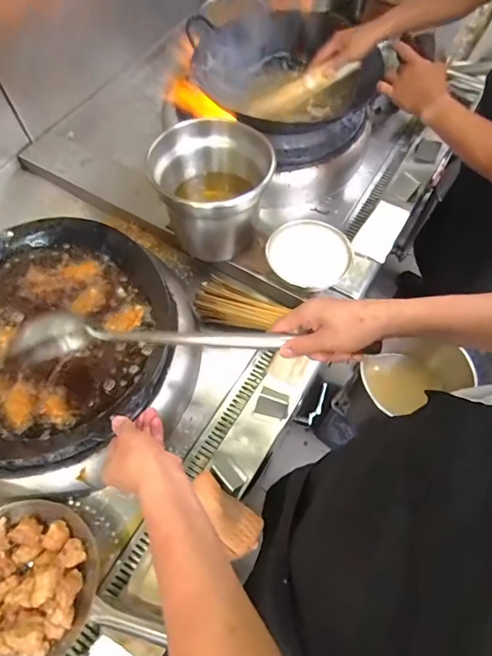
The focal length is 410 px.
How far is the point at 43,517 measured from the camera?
0.66 m

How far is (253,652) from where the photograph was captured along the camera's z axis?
1.022 feet

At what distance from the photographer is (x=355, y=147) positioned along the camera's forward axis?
0.99m

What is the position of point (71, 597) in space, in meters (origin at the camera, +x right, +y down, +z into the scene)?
(-0.252, 0.390, 0.598)

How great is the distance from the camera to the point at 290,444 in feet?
4.69

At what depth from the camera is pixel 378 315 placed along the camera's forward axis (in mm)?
453

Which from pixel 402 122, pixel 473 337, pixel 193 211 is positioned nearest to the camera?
pixel 473 337

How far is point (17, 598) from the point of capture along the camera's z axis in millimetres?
602

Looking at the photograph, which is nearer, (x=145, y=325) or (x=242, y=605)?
(x=242, y=605)

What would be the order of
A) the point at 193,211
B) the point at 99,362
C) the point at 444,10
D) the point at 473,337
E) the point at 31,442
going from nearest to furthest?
the point at 473,337 → the point at 31,442 → the point at 99,362 → the point at 193,211 → the point at 444,10

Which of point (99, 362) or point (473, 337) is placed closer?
point (473, 337)

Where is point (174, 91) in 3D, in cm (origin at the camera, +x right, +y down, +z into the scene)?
(-14.9, -49.4, 86.2)

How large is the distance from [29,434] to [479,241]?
969 mm

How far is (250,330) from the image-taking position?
0.85m

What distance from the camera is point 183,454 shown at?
76.5 cm

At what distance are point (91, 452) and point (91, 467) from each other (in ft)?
0.08

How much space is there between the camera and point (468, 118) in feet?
2.43

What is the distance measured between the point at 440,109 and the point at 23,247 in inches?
31.86

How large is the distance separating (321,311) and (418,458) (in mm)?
206

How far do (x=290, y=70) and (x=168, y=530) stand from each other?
3.618 ft

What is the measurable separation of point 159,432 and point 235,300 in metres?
0.35

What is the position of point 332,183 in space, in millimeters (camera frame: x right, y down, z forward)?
(213, -356, 1019)

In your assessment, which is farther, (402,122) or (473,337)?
(402,122)
